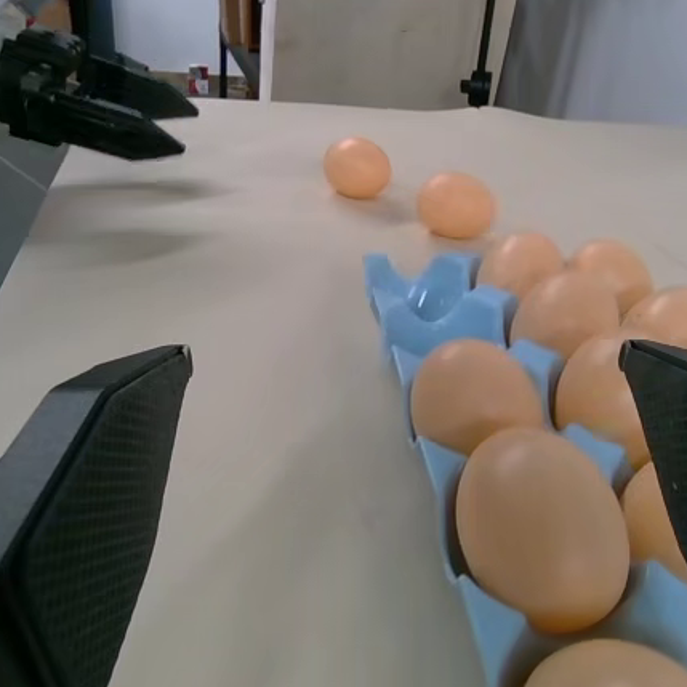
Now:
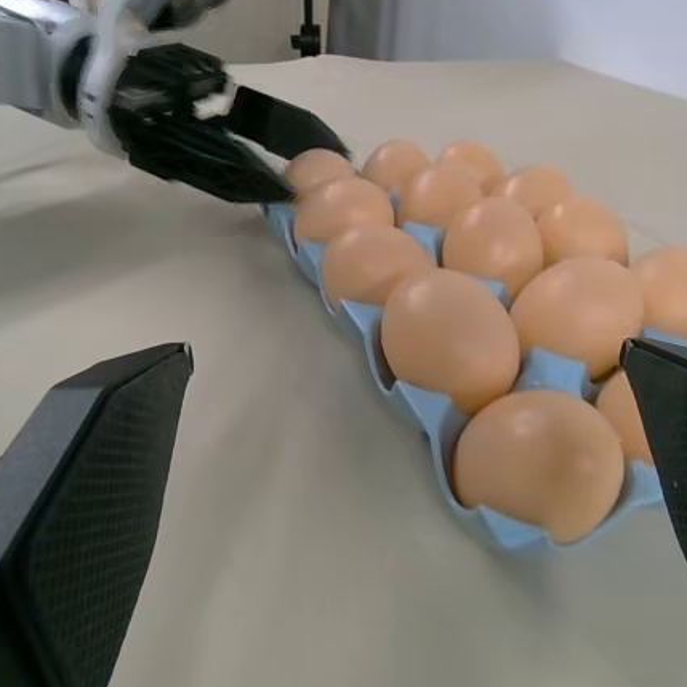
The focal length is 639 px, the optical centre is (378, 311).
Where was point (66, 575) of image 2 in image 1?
on the gripper
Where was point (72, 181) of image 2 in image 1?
[194, 225]
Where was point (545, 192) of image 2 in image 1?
out of view
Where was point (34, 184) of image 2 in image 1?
[158, 224]
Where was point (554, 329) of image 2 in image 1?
hidden
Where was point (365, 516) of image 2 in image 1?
out of view
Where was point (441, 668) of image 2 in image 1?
out of view
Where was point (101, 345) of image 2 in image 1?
hidden
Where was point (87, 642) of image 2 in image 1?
on the gripper
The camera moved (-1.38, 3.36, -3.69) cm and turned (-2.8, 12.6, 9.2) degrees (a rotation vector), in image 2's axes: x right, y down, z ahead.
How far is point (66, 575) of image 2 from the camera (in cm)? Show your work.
Same point in image 1: it moves with the camera, so can't triangulate
Depth by eye ≈ 6.2 cm
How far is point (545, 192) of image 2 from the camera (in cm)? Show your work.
Same point in image 1: out of view, so can't triangulate
Depth by eye ≈ 31.2 cm
